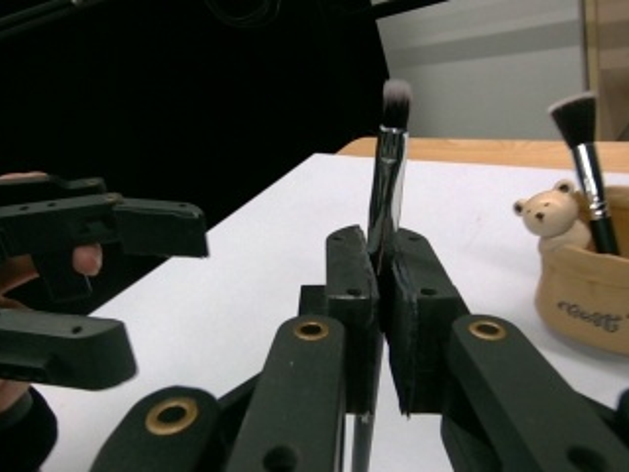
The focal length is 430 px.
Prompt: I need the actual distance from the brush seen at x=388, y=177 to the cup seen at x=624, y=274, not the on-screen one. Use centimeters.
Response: Approximately 18.2 centimetres

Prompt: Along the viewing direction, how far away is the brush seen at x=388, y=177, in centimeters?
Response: Approximately 9.2 centimetres

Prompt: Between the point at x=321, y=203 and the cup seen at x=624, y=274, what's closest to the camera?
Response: The cup seen at x=624, y=274

